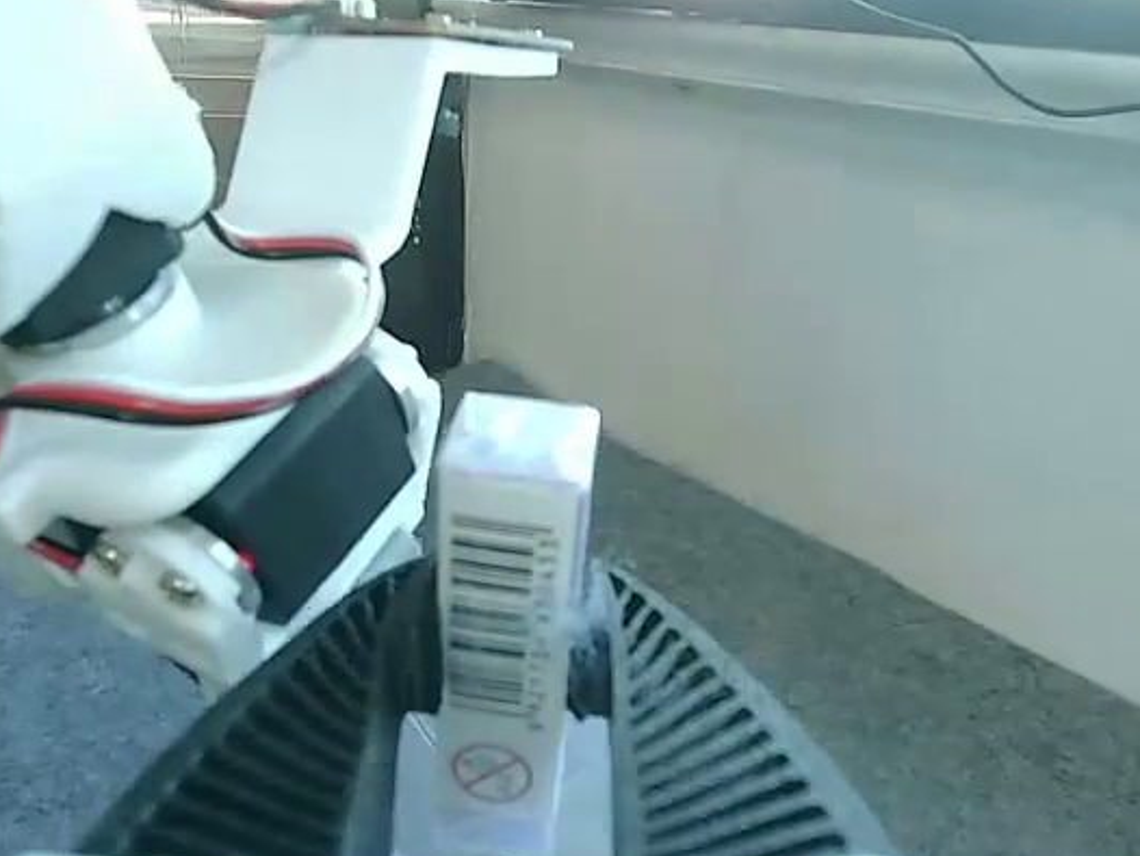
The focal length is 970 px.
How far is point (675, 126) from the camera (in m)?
0.56
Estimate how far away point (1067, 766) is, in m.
0.41
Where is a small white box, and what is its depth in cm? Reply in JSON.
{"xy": [506, 555], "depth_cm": 10.9}
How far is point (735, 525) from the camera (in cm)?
57.3
